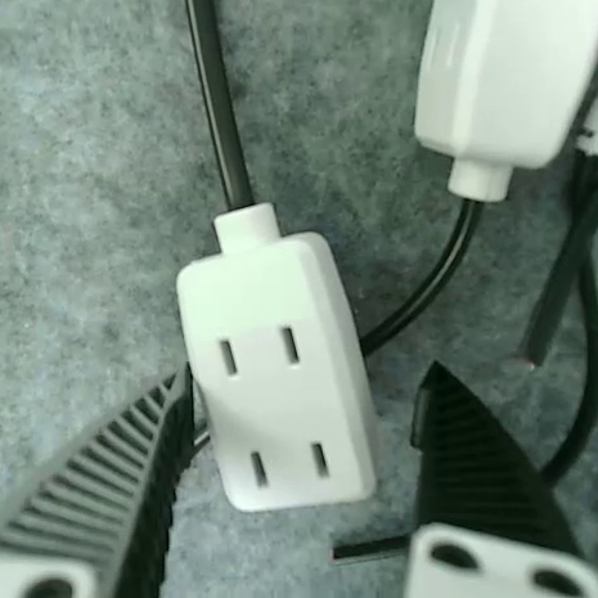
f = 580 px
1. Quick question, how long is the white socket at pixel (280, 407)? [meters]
roughly 0.050 m
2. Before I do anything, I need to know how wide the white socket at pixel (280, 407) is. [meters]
roughly 0.028 m
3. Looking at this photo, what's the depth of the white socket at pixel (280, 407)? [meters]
roughly 0.096 m
